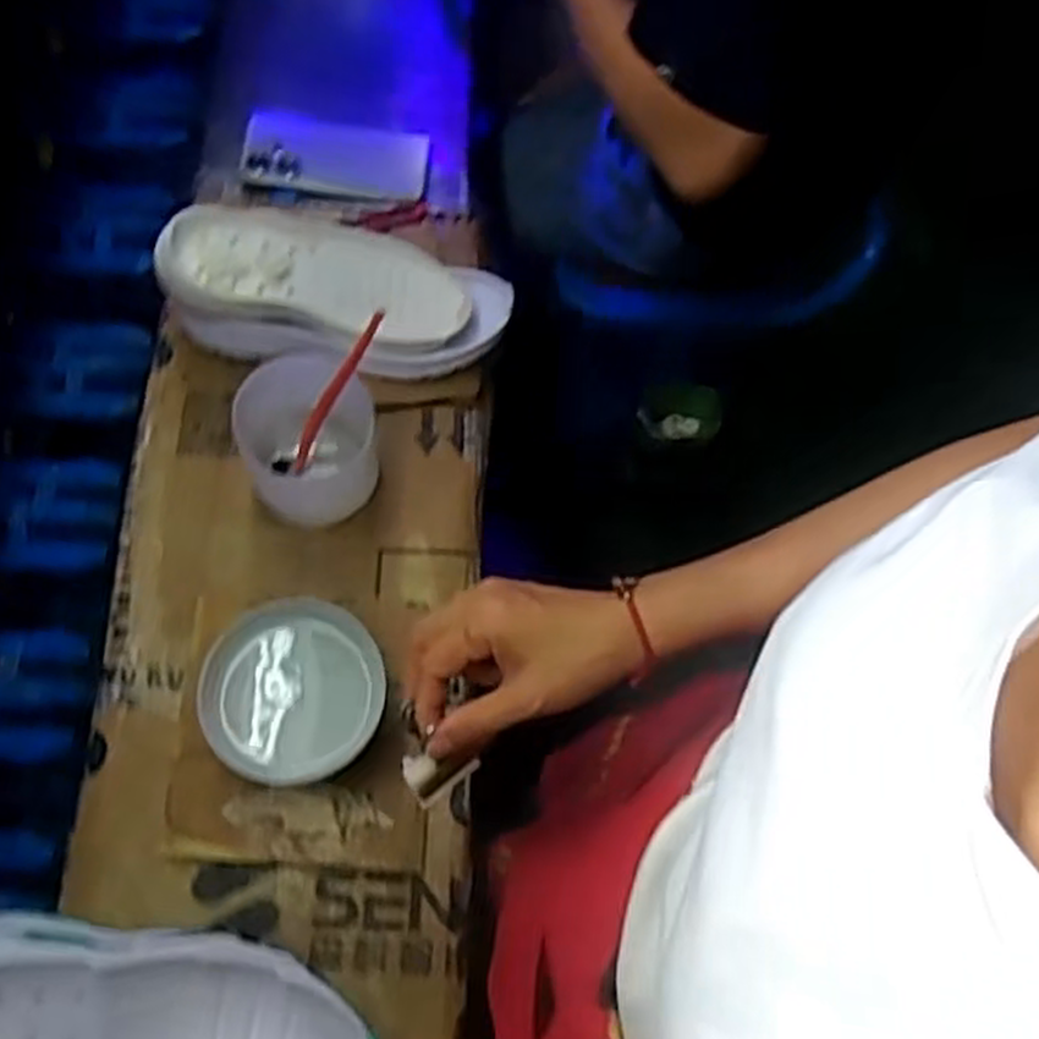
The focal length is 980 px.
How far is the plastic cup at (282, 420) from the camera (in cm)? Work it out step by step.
Edges: (303, 352), (303, 527)
Physical size across the line of sight ≈ 12.4 cm
Size in pixels = 527 - 352 = 175 px
Depth = focal length * physical size / size in pixels = 980 * 12.4 / 175 = 69.4 cm
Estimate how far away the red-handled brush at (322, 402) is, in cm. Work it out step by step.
Edges: (384, 310), (276, 471)
Physical size across the line of sight ≈ 13.3 cm
Size in pixels = sqrt((384 - 276)^2 + (471 - 310)^2) = 194 px
Depth = focal length * physical size / size in pixels = 980 * 13.3 / 194 = 67.2 cm
